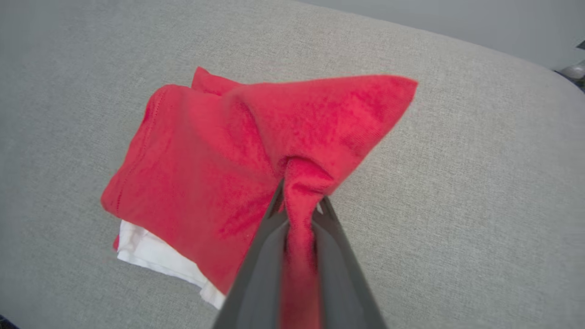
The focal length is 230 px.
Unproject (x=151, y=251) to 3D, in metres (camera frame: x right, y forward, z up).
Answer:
(-0.110, 0.175, -0.068)

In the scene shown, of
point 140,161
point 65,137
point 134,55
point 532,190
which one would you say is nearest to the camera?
point 140,161

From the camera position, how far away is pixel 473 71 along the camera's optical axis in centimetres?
26.6

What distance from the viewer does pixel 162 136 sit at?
0.618 ft

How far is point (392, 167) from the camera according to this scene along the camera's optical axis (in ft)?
0.716

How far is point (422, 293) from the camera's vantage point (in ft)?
0.603

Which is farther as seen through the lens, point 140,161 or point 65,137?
point 65,137

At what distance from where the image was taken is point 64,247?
212mm

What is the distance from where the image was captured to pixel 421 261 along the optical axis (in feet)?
0.629

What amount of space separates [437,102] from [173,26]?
34.5cm

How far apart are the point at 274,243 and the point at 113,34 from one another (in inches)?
15.08

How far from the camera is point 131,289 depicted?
0.198 m

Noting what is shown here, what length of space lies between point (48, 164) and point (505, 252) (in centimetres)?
46.8

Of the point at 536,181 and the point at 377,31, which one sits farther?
the point at 377,31

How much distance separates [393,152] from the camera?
0.733 ft

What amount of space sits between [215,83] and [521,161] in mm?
317

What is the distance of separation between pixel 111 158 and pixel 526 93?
0.479 m

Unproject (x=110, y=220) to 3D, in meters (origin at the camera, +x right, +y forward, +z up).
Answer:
(-0.175, 0.213, -0.054)

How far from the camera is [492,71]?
268 mm

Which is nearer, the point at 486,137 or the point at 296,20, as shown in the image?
the point at 486,137

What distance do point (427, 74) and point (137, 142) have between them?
31.7 cm

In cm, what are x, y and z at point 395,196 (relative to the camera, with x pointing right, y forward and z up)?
(9.8, 20.9, -3.0)

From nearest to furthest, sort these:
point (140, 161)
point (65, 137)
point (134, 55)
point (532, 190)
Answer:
point (140, 161) → point (532, 190) → point (65, 137) → point (134, 55)
